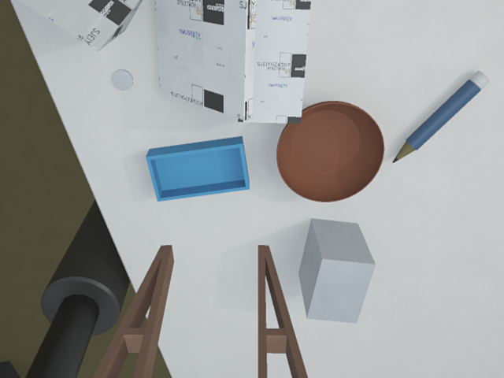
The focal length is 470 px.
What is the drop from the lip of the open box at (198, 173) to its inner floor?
17mm
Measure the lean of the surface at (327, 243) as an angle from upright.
0 deg
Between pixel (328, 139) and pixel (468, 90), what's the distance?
138mm
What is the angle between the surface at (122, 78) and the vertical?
90 deg
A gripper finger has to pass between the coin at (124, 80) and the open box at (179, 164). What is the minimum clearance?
63mm
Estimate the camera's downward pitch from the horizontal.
62 deg
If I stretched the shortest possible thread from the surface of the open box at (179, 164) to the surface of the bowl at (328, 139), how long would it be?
31mm
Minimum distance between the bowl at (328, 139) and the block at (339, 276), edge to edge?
38mm
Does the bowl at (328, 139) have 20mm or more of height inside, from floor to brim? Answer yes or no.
yes
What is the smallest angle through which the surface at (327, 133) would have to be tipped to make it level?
0 deg
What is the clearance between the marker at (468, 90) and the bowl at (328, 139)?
26mm
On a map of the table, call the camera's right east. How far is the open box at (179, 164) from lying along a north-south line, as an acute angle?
85 deg
